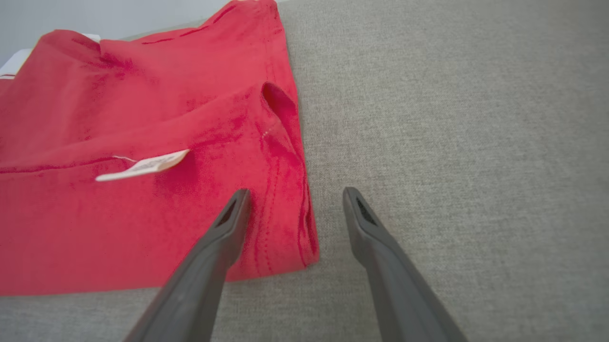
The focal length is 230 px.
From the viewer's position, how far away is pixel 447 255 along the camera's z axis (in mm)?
94

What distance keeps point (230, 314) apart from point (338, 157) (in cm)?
8.9

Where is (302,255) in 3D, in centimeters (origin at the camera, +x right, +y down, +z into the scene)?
(-0.1, 2.9, 10.1)

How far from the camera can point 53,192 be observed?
0.456 feet

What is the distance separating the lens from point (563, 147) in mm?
108

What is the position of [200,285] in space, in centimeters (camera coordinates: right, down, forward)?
(-3.0, 2.8, 6.6)

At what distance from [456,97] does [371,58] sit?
0.06 meters

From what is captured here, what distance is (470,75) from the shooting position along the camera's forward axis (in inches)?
5.49

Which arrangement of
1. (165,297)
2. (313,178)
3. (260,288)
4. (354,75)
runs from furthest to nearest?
1. (354,75)
2. (313,178)
3. (260,288)
4. (165,297)

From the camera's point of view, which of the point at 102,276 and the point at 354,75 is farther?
the point at 354,75

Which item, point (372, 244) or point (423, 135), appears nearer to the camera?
point (372, 244)

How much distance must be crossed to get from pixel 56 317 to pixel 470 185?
0.21 meters

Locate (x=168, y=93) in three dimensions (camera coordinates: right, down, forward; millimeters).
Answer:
(-98, -69, 167)

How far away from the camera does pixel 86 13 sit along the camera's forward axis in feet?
1.33

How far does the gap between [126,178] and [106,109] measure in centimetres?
8.4

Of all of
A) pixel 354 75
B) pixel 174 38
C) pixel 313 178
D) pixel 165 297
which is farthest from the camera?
pixel 174 38

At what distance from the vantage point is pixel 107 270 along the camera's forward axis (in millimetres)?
117

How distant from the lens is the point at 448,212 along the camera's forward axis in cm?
10.2

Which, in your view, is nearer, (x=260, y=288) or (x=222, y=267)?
(x=222, y=267)

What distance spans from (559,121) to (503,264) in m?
0.09

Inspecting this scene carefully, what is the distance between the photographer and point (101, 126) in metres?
0.17

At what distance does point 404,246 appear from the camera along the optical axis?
0.322ft

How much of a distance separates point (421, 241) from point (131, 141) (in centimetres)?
16.9
